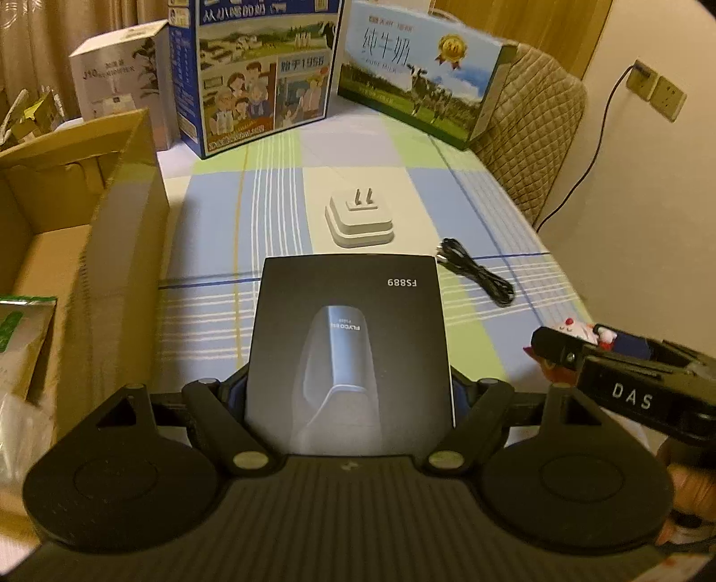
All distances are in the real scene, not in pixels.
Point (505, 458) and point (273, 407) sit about 8 centimeters from each other.
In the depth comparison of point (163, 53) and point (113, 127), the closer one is point (113, 127).
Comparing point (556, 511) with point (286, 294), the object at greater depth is point (286, 294).
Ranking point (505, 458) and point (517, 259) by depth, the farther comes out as point (517, 259).
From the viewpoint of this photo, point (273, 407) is 11 centimeters away.
